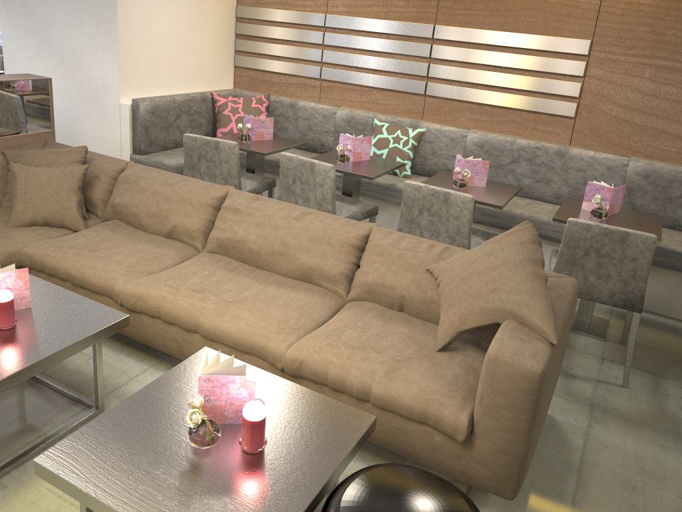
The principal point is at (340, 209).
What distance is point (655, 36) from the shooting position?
3644mm

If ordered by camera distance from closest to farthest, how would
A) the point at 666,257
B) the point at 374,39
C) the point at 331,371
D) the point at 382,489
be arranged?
the point at 382,489 → the point at 331,371 → the point at 666,257 → the point at 374,39

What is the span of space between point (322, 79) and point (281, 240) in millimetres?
2467

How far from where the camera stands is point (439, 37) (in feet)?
13.9

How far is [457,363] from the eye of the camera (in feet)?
6.86

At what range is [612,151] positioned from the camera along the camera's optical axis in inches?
154

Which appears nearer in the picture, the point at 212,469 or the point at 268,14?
the point at 212,469

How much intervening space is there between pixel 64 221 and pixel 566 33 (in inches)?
128

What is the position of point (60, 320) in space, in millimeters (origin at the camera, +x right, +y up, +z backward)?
(-1007, -397, -2112)

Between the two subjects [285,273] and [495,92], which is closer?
[285,273]

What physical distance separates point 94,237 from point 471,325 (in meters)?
1.87

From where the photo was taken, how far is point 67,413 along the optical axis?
2.25 metres

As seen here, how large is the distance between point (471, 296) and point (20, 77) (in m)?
3.01

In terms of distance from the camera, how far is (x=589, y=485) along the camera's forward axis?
2153 millimetres

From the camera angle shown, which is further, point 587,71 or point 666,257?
point 587,71

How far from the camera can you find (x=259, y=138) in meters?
4.13

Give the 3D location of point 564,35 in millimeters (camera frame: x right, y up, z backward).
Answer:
(1472, 1145, -3880)

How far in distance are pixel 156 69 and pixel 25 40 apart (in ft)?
3.41

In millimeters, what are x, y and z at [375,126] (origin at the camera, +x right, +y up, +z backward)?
(258, 625, -4422)

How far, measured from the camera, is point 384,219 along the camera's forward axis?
170 inches

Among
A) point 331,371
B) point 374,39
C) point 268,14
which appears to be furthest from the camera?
point 268,14

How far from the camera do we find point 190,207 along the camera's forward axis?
9.52ft

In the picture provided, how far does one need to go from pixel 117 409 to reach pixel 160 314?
72 cm
